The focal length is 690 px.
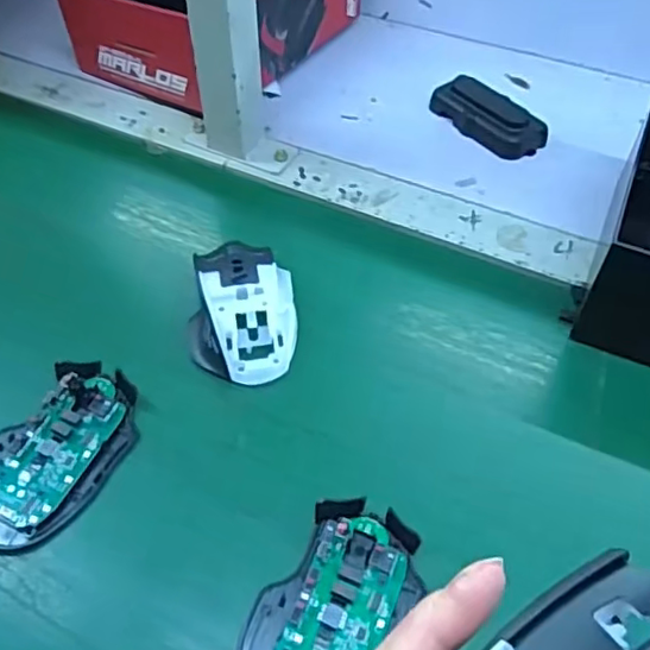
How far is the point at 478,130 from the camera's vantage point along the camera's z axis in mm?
599

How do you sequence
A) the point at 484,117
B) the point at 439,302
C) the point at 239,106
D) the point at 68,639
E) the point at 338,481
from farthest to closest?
the point at 484,117
the point at 239,106
the point at 439,302
the point at 338,481
the point at 68,639

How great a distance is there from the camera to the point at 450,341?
1.520 ft

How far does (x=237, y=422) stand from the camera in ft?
1.389

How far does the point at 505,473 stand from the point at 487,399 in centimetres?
5.1

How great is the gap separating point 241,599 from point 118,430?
0.411ft

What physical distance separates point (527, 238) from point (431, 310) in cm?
10.7

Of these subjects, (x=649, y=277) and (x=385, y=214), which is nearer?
(x=649, y=277)

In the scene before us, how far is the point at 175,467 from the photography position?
40.3cm

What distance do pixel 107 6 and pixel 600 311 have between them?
1.576 ft

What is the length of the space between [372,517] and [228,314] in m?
0.153

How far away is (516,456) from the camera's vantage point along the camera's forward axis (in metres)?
0.407

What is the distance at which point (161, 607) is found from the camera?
0.354 meters

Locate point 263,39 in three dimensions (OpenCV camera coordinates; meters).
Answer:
(-0.055, -0.256, 0.604)

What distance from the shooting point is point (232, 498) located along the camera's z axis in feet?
1.279

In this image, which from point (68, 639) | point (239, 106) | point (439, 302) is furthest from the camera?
point (239, 106)

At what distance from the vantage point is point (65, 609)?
0.355 metres

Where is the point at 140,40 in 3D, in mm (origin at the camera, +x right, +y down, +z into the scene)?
(-162, -250, 589)

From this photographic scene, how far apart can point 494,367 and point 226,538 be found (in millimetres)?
199

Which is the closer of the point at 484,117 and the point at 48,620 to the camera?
the point at 48,620

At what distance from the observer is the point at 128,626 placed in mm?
349

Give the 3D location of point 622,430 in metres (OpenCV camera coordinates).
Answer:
(0.176, 0.062, 0.419)

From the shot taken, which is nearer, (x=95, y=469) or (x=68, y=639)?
(x=68, y=639)
